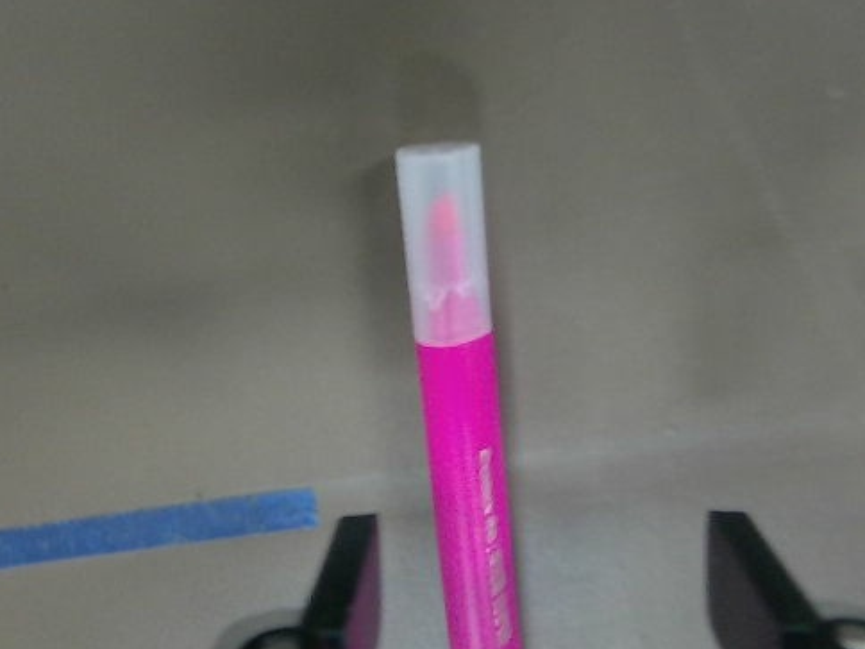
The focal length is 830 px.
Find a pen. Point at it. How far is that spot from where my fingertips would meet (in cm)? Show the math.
Where the fingertips would meet: pixel (540, 552), depth ≈ 16.0 cm
Pen: pixel (469, 503), depth ≈ 16.9 cm
Forward = object depth - fingertip depth = 16.9 - 16.0 = 0.9 cm
Right of the fingertips ≈ -1.4 cm
Down from the fingertips ≈ -0.7 cm
Total distance = √(forward² + right² + down²) = √(0.9² + (-1.4)² + (-0.7)²) = 1.8 cm
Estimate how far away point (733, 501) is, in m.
0.175
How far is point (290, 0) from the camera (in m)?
0.152
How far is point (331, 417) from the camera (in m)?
0.176
